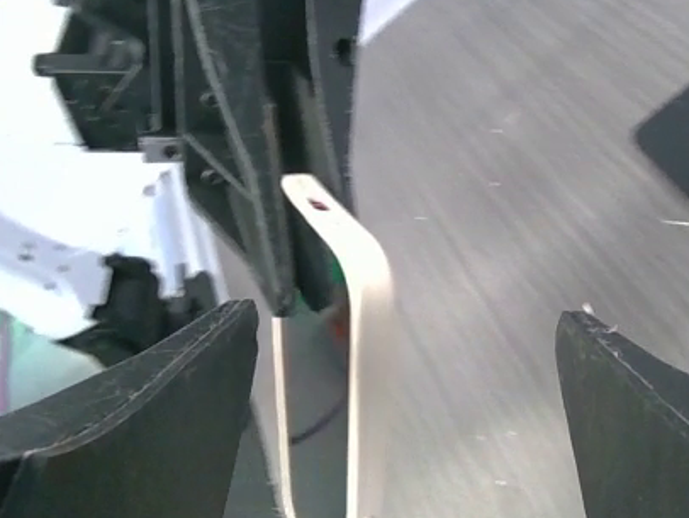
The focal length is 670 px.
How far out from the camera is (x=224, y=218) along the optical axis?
0.777ft

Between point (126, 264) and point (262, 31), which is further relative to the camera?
point (126, 264)

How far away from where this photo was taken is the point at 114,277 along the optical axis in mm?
572

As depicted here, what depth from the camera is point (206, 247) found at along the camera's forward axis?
76.1cm

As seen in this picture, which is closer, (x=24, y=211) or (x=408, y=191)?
(x=408, y=191)

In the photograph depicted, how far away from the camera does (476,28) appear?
2.124ft

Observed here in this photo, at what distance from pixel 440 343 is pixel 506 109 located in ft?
0.721

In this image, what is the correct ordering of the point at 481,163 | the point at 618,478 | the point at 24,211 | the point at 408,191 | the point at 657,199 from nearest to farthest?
the point at 618,478 → the point at 657,199 → the point at 481,163 → the point at 408,191 → the point at 24,211

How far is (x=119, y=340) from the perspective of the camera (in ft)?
1.847

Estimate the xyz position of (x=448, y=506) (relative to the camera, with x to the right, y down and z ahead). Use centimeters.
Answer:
(7.2, 16.9, 45.2)

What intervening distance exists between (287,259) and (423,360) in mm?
334

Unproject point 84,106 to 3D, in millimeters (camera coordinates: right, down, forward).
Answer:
(-125, -74, 334)

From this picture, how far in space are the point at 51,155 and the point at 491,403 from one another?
61.9 cm

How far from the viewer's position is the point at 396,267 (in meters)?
0.576

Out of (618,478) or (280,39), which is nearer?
(618,478)

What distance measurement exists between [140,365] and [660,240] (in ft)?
1.354

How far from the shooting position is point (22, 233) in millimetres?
519

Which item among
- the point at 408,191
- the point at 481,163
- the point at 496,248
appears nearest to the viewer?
the point at 496,248

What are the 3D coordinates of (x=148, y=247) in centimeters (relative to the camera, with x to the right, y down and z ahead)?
(-23.4, -1.5, 83.1)

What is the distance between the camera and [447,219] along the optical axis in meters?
0.563

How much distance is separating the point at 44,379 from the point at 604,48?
0.723 meters

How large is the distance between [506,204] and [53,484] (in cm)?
49.1

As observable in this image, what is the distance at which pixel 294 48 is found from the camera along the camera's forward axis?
0.224 m
